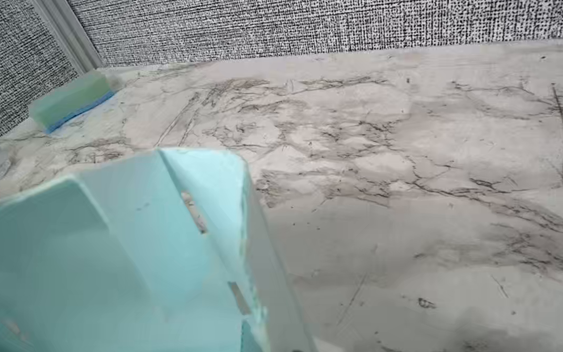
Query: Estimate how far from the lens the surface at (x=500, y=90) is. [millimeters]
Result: about 289 mm
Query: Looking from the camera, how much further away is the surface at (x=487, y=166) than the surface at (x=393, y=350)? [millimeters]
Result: about 63 mm
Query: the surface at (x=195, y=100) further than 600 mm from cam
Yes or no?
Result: no
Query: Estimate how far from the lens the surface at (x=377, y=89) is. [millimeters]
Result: about 346 mm
